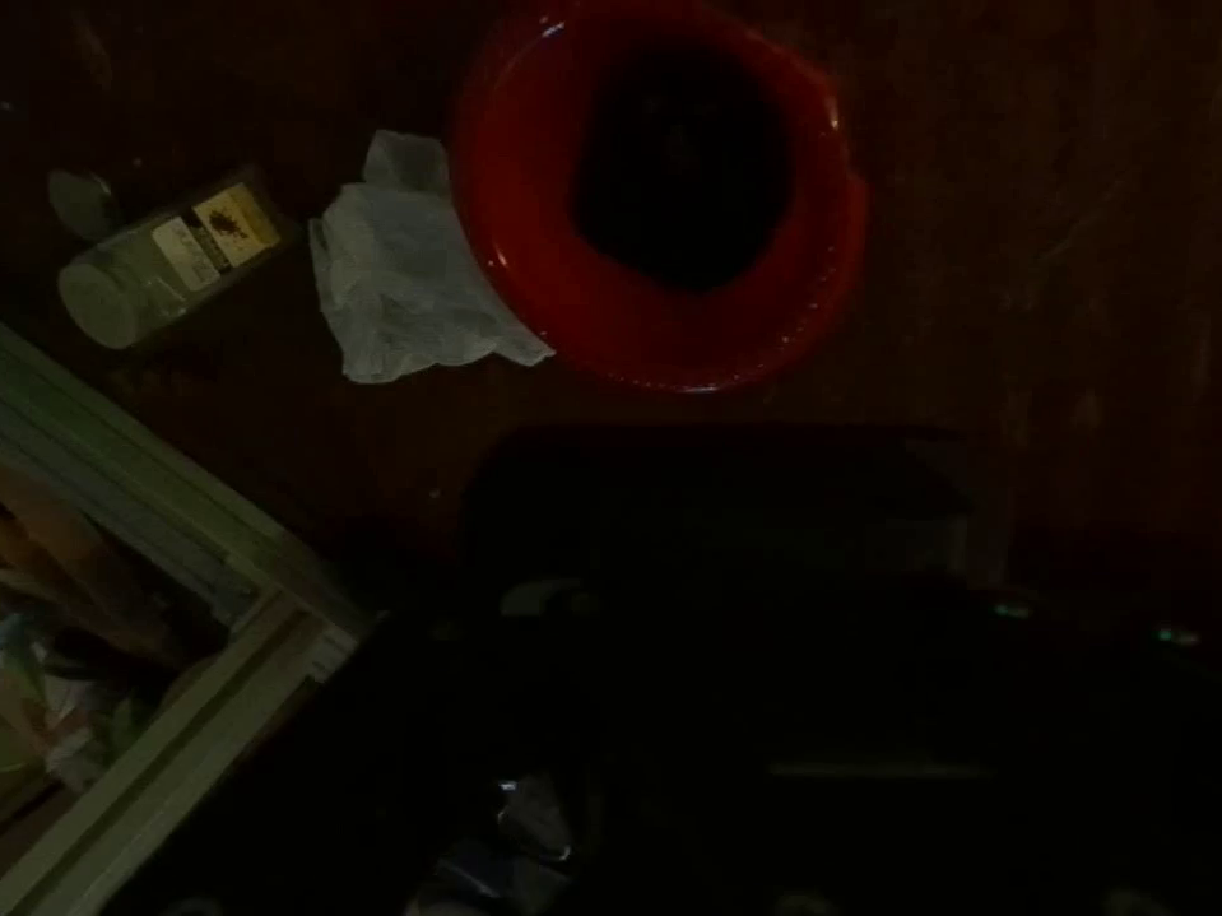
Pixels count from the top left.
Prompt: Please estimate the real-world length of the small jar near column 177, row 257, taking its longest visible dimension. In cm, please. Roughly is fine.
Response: around 10 cm

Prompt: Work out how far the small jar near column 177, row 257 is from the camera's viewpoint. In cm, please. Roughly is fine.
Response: 40 cm, roughly.

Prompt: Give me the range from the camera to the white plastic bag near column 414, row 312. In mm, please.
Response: The camera is 448 mm from the white plastic bag near column 414, row 312.

